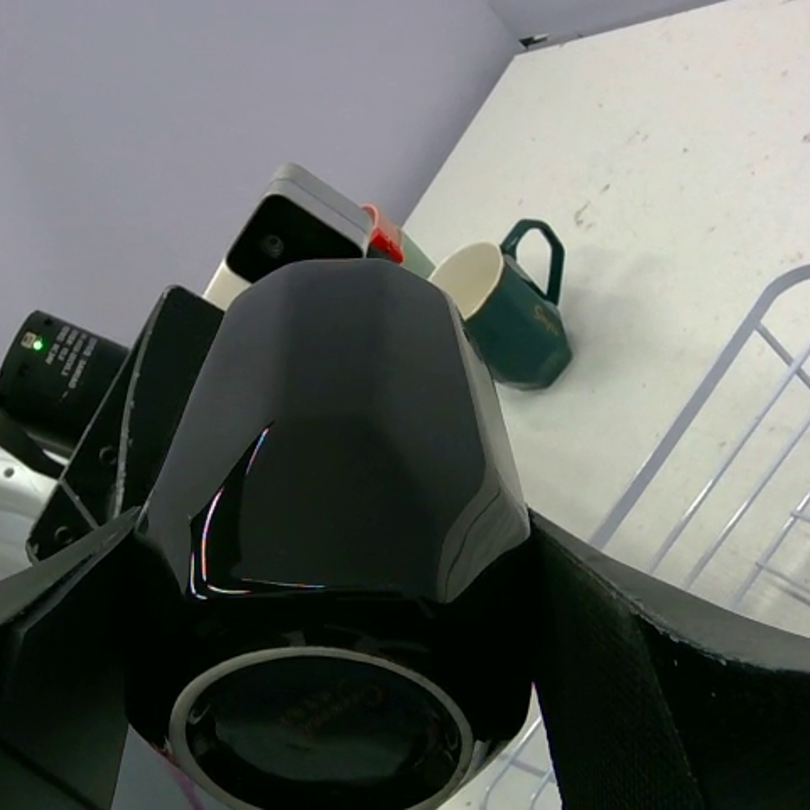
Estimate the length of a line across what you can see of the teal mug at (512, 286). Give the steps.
Actual size ≈ 12.0 cm
Edge pixels: (482, 242), (566, 367)
Size in the image = √((566 - 482)² + (367 - 242)²) = 151 px
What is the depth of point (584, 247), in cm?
58.1
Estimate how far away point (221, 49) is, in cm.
75.3
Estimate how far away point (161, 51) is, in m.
0.73
